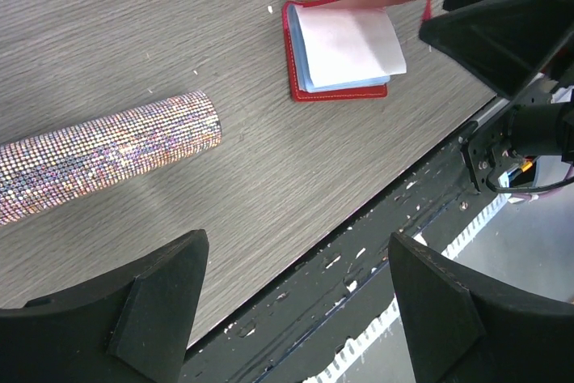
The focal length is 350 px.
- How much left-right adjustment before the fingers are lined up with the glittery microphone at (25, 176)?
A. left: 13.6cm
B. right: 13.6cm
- A
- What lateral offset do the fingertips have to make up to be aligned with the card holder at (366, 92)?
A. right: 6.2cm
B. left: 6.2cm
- A
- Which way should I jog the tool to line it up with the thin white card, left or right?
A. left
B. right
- B
